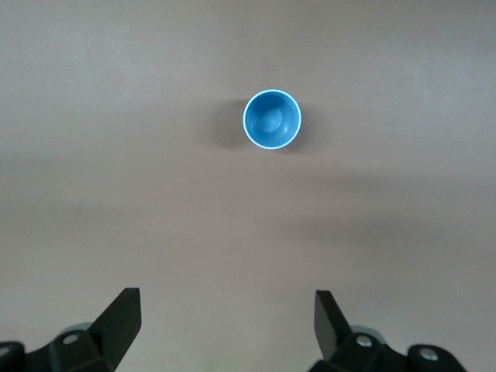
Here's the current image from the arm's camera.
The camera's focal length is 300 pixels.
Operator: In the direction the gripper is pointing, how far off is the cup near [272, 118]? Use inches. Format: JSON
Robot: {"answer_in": 14.0}
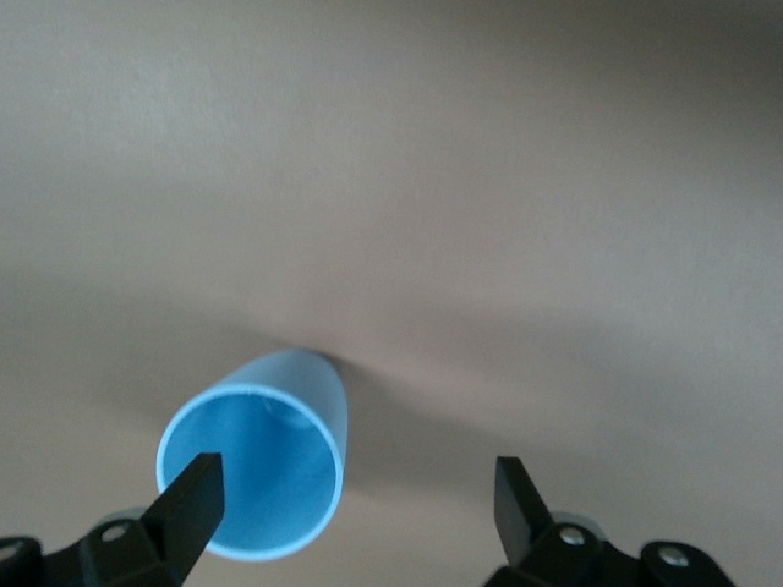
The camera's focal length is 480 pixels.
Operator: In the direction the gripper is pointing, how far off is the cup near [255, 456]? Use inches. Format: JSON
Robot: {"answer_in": 3.9}
